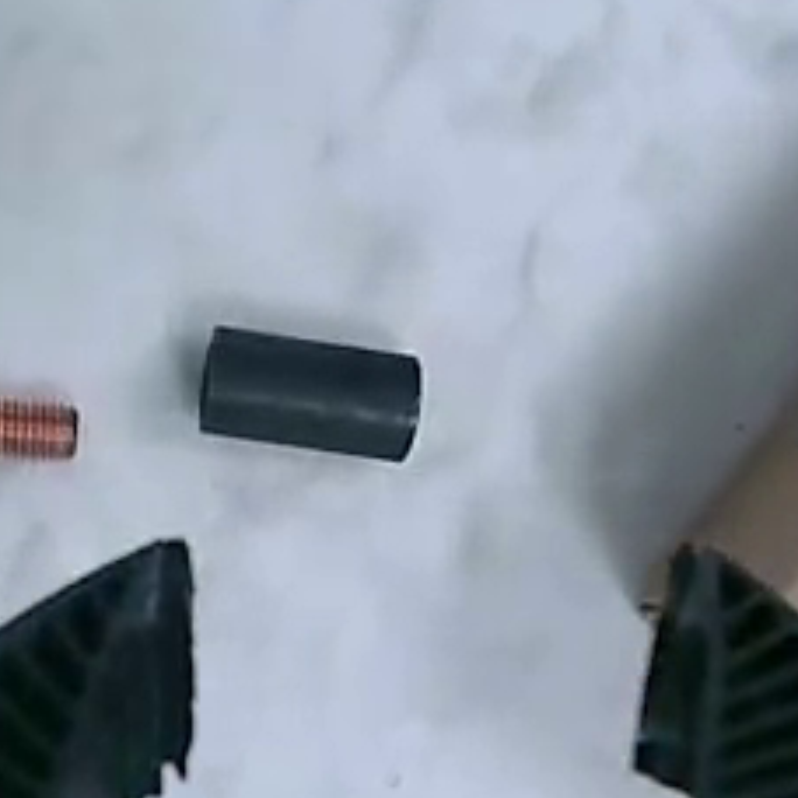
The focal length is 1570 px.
**Question:** I'm curious how wide the sleeve is. Give it in cm. Number only.
**Answer:** 1.8

**Question:** If you measured the sleeve with a tape, what would you get along its longest side in cm? Number only.
**Answer:** 3.5

